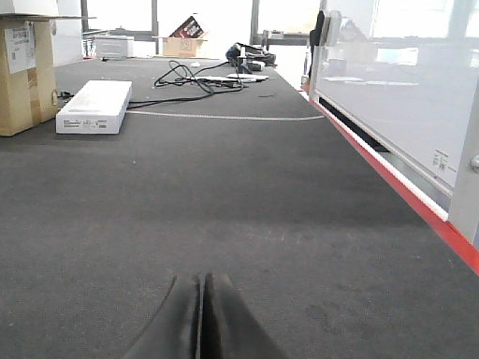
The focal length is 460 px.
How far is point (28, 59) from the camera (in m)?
1.037
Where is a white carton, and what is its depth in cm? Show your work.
Location: (95, 111)
Endpoints: (64, 107), (126, 107)
Size in pixels = 126 - 64 = 62 px
True size ≈ 14.9 cm
Depth = focal length · true size / size in pixels = 460 · 14.9 / 62 = 110.5 cm
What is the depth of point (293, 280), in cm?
47.9
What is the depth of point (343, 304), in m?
0.442
